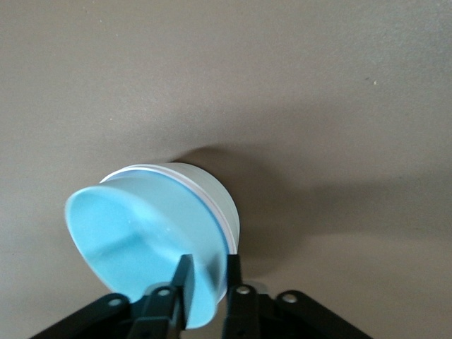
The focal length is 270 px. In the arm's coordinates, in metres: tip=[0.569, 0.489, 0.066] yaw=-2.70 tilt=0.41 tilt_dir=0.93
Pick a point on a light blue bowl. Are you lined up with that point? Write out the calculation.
Light blue bowl: pixel (134, 222)
Going straight down, the gripper lands at: (209, 270)
Offset right in the picture ~ -0.077 m
Offset up in the picture ~ 0.004 m
Picture right, in the arm's axes = (cos(yaw), sin(yaw)) = (cos(-2.70), sin(-2.70)) = (-0.904, -0.427)
Picture up, in the arm's axes = (-sin(yaw), cos(yaw)) = (0.427, -0.904)
Move = offset right * picture right + offset up * picture up = -0.077 * (-0.904, -0.427) + 0.004 * (0.427, -0.904) = (0.071, 0.029) m
Target = tip + move = (0.569, 0.489) + (0.071, 0.029) = (0.640, 0.518) m
Distance to move = sqrt(0.071**2 + 0.029**2) = 0.077 m
Lined up (within 0.02 m)? 0.077 >= 0.02, so no
